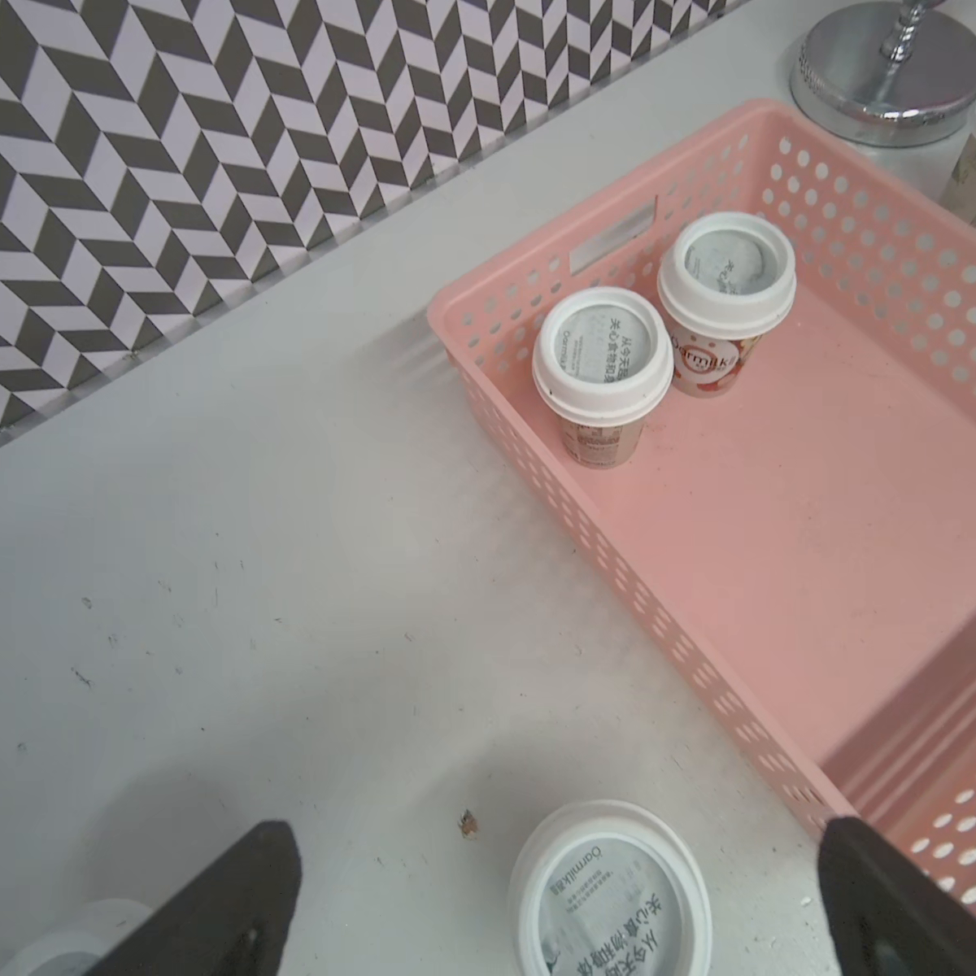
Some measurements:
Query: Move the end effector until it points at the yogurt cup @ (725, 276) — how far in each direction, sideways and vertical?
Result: 11.1cm right; 6.3cm up.
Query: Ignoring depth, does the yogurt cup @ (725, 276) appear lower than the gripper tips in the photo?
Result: No.
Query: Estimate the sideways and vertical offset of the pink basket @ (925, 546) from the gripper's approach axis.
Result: 22.2cm right; 6.2cm down.
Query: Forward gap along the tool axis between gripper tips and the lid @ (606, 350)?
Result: 22.6cm.
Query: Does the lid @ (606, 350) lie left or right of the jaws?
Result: Right.
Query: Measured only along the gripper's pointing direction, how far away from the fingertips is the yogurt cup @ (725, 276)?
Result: 26.6cm.
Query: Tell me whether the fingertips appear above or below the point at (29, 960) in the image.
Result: Above.
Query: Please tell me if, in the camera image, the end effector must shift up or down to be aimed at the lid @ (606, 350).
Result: Up.
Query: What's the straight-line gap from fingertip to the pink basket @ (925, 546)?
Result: 30.8cm.
